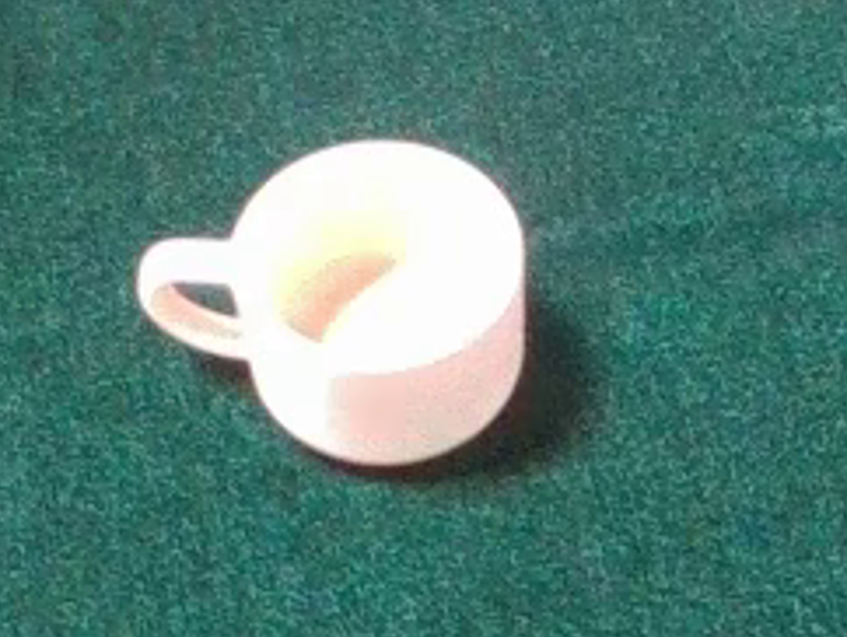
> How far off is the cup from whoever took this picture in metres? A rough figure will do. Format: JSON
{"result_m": 0.44}
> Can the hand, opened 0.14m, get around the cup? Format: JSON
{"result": true}
